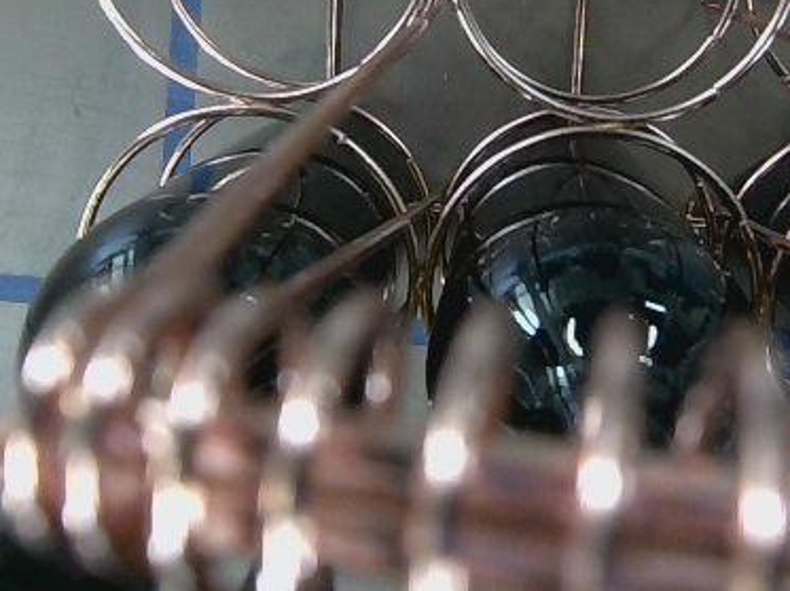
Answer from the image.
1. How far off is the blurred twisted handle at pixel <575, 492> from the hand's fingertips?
6.5 centimetres
